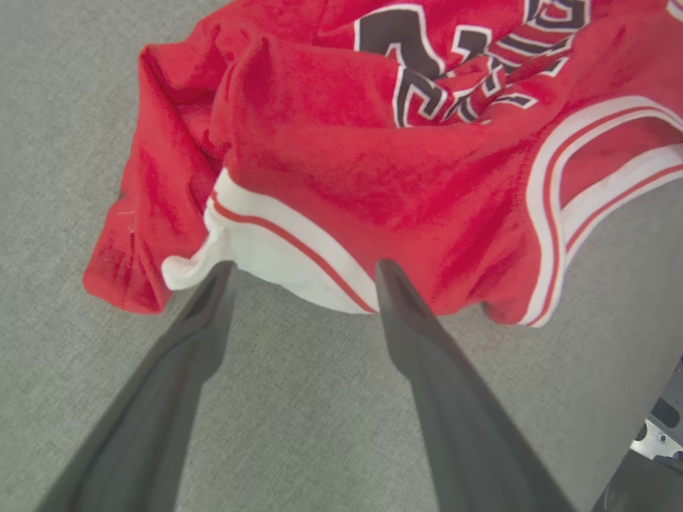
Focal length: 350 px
**depth of the white sleeve located at (271, 252)**
Roughly 5.8 inches from the viewpoint.

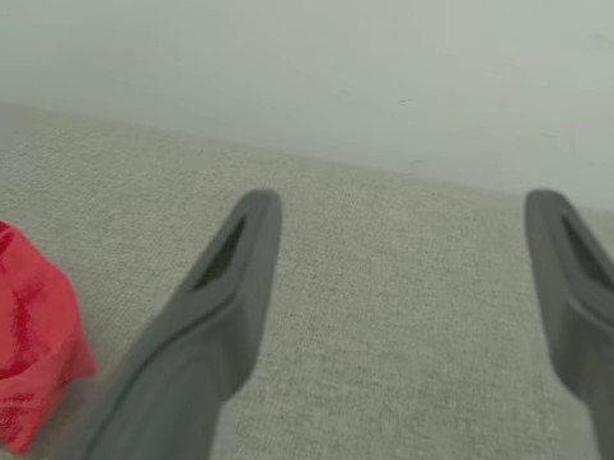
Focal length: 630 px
**depth of the spot at pixel (542, 427)**
Roughly 9.8 inches from the viewpoint.

